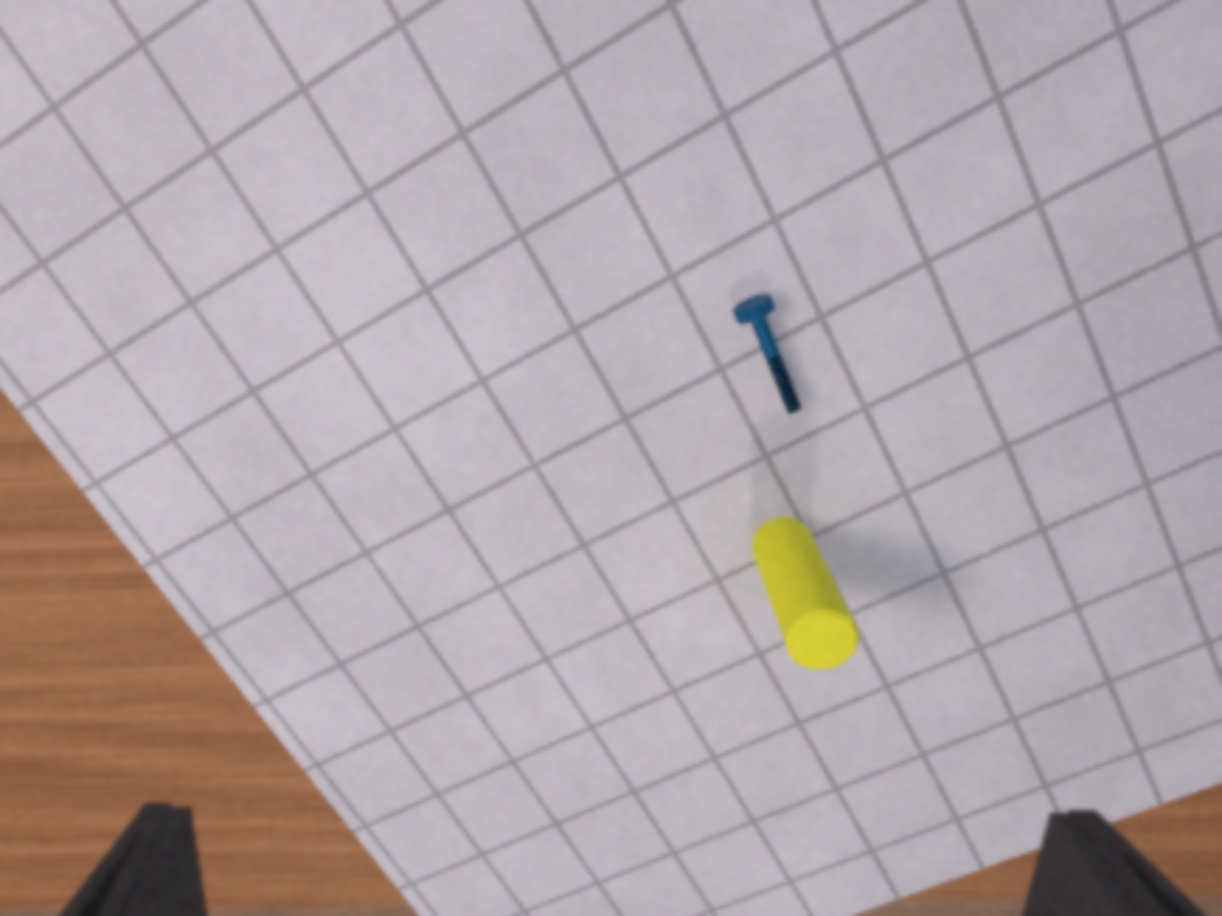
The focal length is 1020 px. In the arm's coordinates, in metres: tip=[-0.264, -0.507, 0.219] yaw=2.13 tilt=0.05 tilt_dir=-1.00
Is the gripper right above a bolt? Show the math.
Bolt: pixel (768, 344)
Where the gripper would land: (583, 304)
Error right in the image ≈ 0.055 m
Error up in the image ≈ -0.010 m
Image right, in the arm's axes = (cos(yaw), sin(yaw)) = (cos(2.13), sin(2.13)) = (-0.531, 0.848)
Image up, in the arm's axes = (-sin(yaw), cos(yaw)) = (-0.848, -0.531)
Move = error right · image right + error up · image up = 0.055 · (-0.531, 0.848) + (-0.010) · (-0.848, -0.531) = (-0.021, 0.052) m
New position = tip + move = (-0.264, -0.507) + (-0.021, 0.052) = (-0.285, -0.455) m
Length of the move = √((-0.021)² + 0.052²) = 0.056 m
Lined up (within 0.02 m)? 0.056 ≥ 0.02, so no
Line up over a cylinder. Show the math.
Cylinder: pixel (804, 597)
Where the gripper would land: (583, 304)
Error right in the image ≈ 0.064 m
Error up in the image ≈ -0.072 m
Image right, in the arm's axes = (cos(yaw), sin(yaw)) = (cos(2.13), sin(2.13)) = (-0.531, 0.848)
Image up, in the arm's axes = (-sin(yaw), cos(yaw)) = (-0.848, -0.531)
Move = error right · image right + error up · image up = 0.064 · (-0.531, 0.848) + (-0.072) · (-0.848, -0.531) = (0.027, 0.093) m
New position = tip + move = (-0.264, -0.507) + (0.027, 0.093) = (-0.237, -0.414) m
Length of the move = √(0.027² + 0.093²) = 0.097 m
Lined up before the move (within 0.02 m)? 0.097 ≥ 0.02, so no
